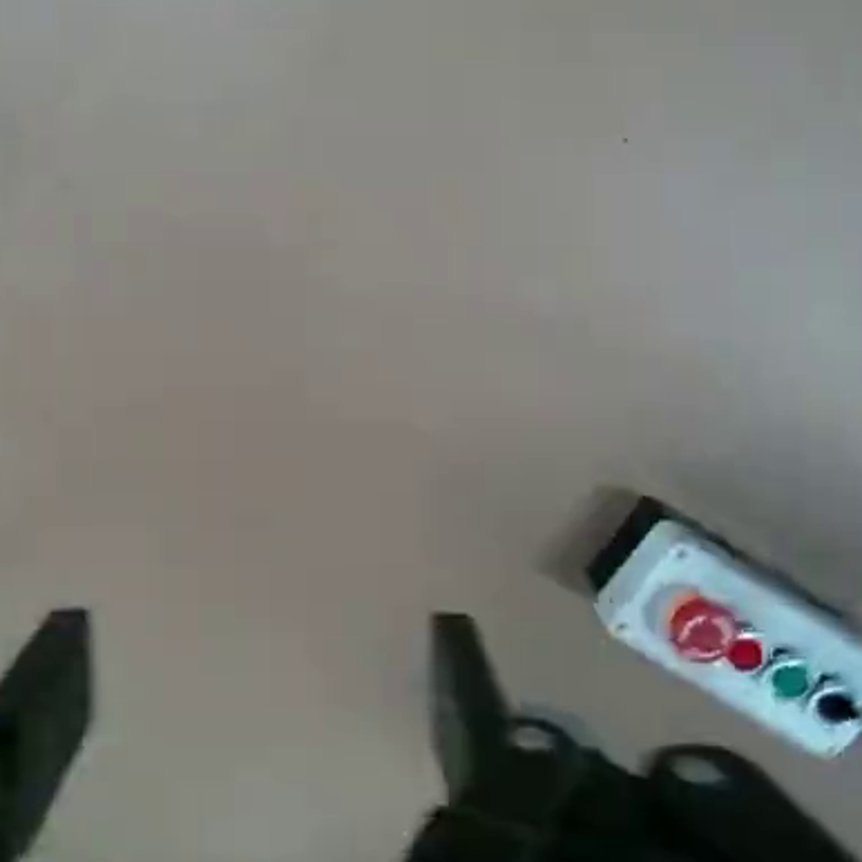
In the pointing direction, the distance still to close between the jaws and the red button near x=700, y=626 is 32.3 centimetres.
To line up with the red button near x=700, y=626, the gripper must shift right.
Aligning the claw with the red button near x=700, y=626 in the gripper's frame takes 22.5 centimetres right and 13.9 centimetres down.
